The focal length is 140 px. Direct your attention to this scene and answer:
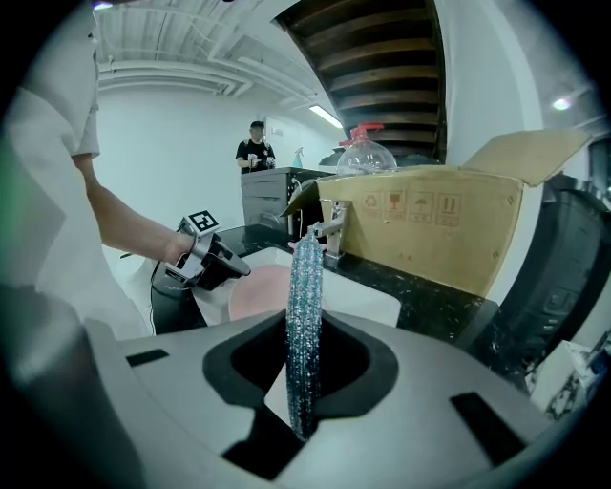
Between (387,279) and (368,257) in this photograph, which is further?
(368,257)

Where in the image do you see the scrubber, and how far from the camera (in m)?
(305, 316), 0.088 m

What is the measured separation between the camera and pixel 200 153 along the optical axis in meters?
1.570

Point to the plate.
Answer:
(261, 287)

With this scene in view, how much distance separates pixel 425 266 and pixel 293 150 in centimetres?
306.3

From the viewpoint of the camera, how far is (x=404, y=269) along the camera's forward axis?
35.4 cm

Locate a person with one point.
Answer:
[253, 148]

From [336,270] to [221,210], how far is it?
7.278 ft

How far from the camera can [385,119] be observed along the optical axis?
4.406ft

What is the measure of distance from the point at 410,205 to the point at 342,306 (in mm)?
305

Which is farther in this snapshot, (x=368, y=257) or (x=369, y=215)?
(x=368, y=257)

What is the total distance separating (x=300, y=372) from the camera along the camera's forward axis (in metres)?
0.073

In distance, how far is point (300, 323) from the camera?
0.284 ft

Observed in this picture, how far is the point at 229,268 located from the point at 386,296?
36.4 cm

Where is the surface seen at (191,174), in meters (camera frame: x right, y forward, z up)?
(-1.571, 1.572, 0.897)

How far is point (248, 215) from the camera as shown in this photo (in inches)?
41.76

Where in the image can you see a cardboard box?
(430,225)

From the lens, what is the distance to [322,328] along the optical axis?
8.9cm

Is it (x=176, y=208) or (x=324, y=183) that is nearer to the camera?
(x=324, y=183)

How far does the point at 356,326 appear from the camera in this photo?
76mm

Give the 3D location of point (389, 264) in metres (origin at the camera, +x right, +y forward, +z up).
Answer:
(0.239, 0.381, -0.070)
